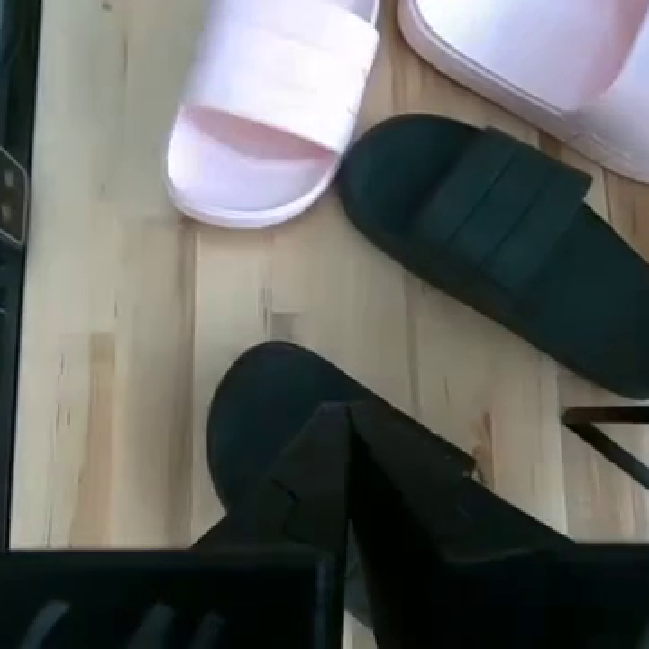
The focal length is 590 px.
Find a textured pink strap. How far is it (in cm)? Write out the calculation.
Location: (283, 60)
Edge pixels: (202, 36), (362, 86)
Size in pixels = sqrt((362 - 202)**2 + (86 - 36)**2) = 168 px
Physical size ~ 8.9 cm
Depth = focal length * physical size / size in pixels = 590 * 8.9 / 168 = 31.3 cm
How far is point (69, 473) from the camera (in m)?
0.314
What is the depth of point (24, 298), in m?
0.325
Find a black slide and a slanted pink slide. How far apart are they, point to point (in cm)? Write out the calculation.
Black slide: pixel (460, 199), depth ~ 32.0 cm
Slanted pink slide: pixel (273, 98), depth ~ 30.5 cm
Difference in the image plane ~ 11.3 cm
Depth difference = 32.0 - 30.5 = 1.5 cm
Distance = sqrt(difference in the image plane**2 + depth difference**2) = sqrt(11.3**2 + 1.5**2) = 11.4 cm
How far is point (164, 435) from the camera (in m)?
0.323
